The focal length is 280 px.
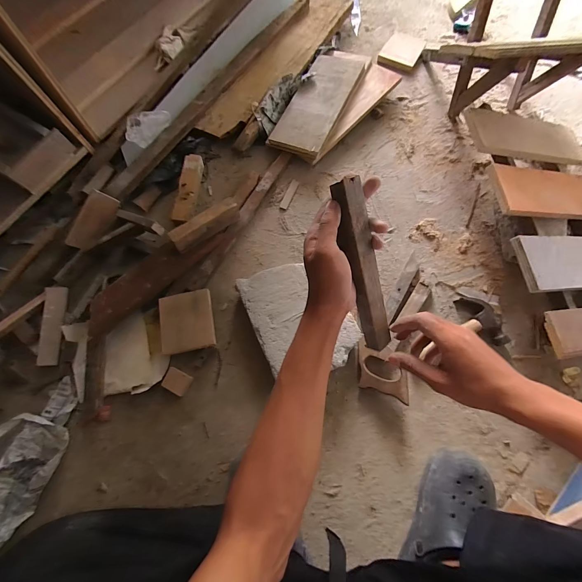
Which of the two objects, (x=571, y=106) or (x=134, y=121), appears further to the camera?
(x=571, y=106)

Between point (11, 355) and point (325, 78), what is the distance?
3.409 feet

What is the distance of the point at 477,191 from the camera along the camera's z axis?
0.739m

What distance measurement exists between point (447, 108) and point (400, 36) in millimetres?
308

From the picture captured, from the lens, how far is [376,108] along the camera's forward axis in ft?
2.684

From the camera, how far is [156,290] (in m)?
0.637

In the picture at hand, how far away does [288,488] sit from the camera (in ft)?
0.910

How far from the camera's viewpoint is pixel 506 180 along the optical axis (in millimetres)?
588

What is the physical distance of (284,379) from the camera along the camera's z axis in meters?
0.299

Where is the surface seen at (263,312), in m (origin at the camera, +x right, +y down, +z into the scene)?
(-0.058, 0.044, 0.592)

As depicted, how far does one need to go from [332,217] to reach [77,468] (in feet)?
2.248

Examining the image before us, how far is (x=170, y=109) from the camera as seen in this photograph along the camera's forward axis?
797 millimetres

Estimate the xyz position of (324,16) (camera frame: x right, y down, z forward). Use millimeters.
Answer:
(107, -873, 904)

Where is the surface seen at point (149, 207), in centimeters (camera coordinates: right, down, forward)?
(-36.7, -21.8, 73.9)

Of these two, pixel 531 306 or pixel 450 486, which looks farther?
pixel 531 306

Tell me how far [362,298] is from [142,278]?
1.661ft

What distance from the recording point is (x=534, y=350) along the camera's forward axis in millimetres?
609

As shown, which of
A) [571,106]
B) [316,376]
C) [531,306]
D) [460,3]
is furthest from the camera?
[460,3]

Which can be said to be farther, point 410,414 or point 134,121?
point 134,121

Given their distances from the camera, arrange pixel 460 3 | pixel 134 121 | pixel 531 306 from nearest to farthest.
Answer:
pixel 531 306 < pixel 134 121 < pixel 460 3

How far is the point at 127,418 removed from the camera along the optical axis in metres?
0.581

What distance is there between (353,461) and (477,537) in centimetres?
20.9

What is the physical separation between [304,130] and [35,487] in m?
0.955
